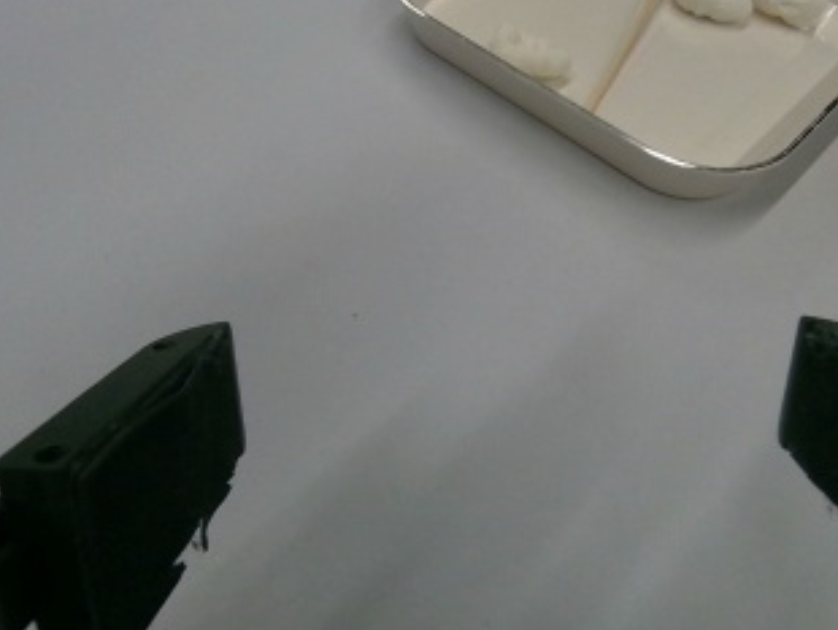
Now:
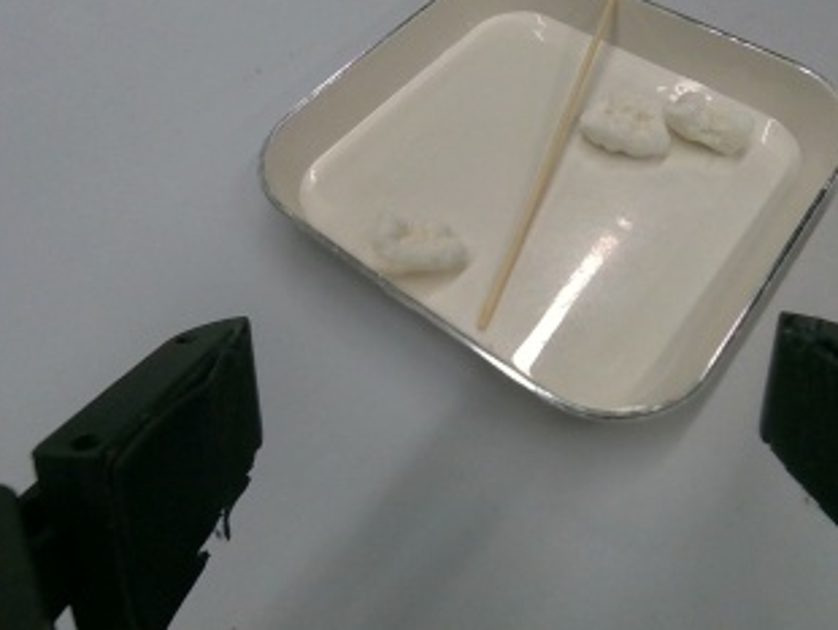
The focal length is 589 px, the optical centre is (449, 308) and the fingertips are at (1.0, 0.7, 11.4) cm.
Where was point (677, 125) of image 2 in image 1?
out of view
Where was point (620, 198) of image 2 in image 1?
[704, 51]
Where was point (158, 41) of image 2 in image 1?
out of view
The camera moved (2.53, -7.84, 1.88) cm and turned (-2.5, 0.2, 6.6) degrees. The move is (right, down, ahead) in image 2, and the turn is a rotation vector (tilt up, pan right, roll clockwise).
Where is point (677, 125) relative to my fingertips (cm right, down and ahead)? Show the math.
In image 1: out of view, so can't triangulate
Depth by eye ≈ 19.6 cm
Right of the camera = (x - centre x) × depth / focal length = (677 - 449) × 19.6 / 589 = 7.6 cm
Down from the camera = (y - centre y) × depth / focal length = (125 - 308) × 19.6 / 589 = -6.1 cm
From the fingertips = (right, down, depth) - fingertips = (7.6, -6.1, 19.6) - (1.0, 0.7, 11.4) = (6.6, -6.8, 8.2) cm
Between the fingers? no
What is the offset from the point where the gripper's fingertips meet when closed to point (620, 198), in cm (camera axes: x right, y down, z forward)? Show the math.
In image 1: (704, 51)
Lens distortion: small
Without the rotation = (704, 51) rotated by (2.5, -0.2, -6.6) degrees = (674, -8)
Parallax in y = -8 - 198 = -206 px
Pixels from centre = -8 - 308 = -316 px
Depth = (focal length × move down - pixels from centre × move ahead) / parallax = (589 × (-7.84) - (-316) × 1.88) / (-206) = (-4617.76 - (-594.08)) / (-206) = -4023.68 / (-206) = 19.5 cm
Right of the camera = (x - centre x) × depth / focal length = (620 - 449) × 19.5 / 589 = 5.7 cm
Down from the camera = (y - centre y) × depth / focal length = (198 - 308) × 19.5 / 589 = -3.6 cm
From the fingertips = (right, down, depth) - fingertips = (5.7, -3.6, 19.5) - (1.0, 0.7, 11.4) = (4.7, -4.3, 8.1) cm
Between the fingers? no
